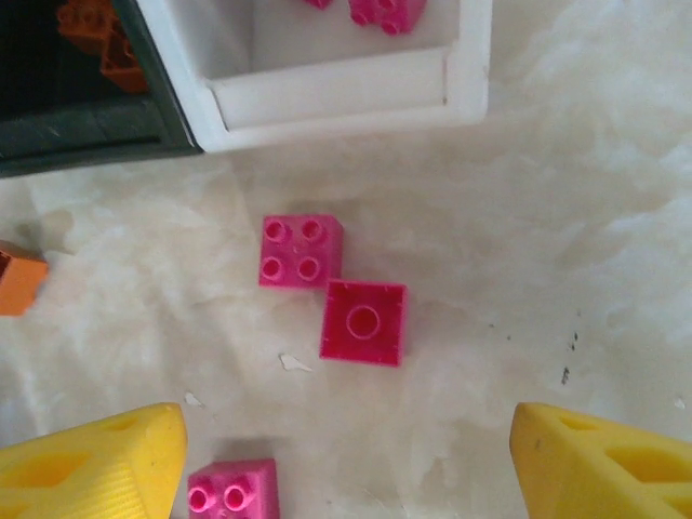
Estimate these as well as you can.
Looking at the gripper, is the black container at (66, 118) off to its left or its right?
Easy: left.

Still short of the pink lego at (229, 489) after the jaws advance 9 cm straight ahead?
No

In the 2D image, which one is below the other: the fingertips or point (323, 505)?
Point (323, 505) appears below the fingertips in the 2D image.

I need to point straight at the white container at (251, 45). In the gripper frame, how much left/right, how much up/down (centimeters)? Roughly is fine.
Move the gripper 5 cm to the left and 8 cm up.

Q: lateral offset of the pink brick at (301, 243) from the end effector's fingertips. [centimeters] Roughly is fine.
Best guess: 2 cm to the left.

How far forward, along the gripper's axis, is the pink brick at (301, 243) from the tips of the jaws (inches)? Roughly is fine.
4 in or so.

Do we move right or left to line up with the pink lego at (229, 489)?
Left, judging by the image.

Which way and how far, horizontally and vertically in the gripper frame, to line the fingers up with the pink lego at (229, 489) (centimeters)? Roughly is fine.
In the tool frame, pointing the fingers straight at the pink lego at (229, 489) calls for a shift of 5 cm to the left and 8 cm down.

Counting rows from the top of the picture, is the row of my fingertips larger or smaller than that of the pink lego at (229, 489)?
The row number is smaller for the fingertips.

